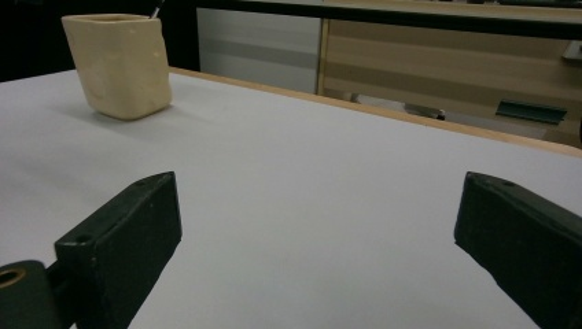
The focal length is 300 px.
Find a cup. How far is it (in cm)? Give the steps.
Pixel: (115, 40)
Opposite edges: (78, 71), (167, 56)
Span in the image = √((167 - 78)² + (71 - 56)²) = 90 px
Actual span ≈ 10.1 cm
Distance from the camera = focal length × actual span / span in the image = 300 × 10.1 / 90 = 33.7 cm
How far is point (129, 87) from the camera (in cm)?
33.9
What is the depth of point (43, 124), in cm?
34.2
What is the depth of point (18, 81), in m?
0.478
